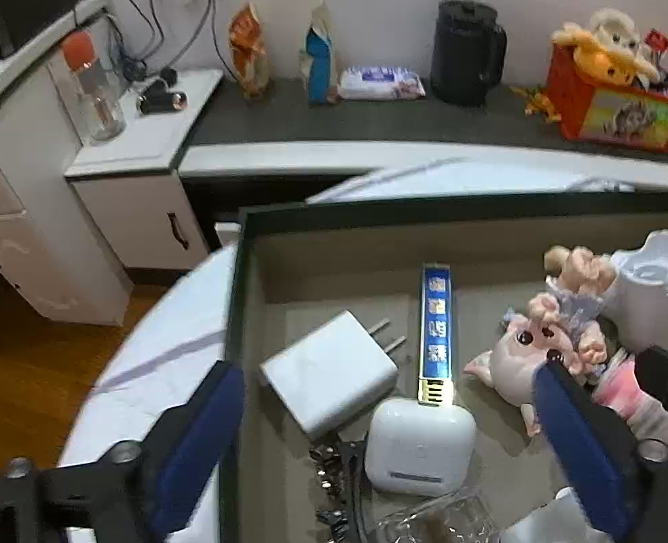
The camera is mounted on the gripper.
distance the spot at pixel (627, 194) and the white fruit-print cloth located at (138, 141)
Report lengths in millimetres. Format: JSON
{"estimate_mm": null}

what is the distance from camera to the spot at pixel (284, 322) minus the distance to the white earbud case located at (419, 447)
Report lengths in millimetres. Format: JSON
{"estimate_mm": 65}

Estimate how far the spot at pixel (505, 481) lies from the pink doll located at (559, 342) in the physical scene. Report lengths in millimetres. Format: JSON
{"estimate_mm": 68}

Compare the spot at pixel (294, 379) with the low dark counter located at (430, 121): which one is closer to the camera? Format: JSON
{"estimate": "spot at pixel (294, 379)"}

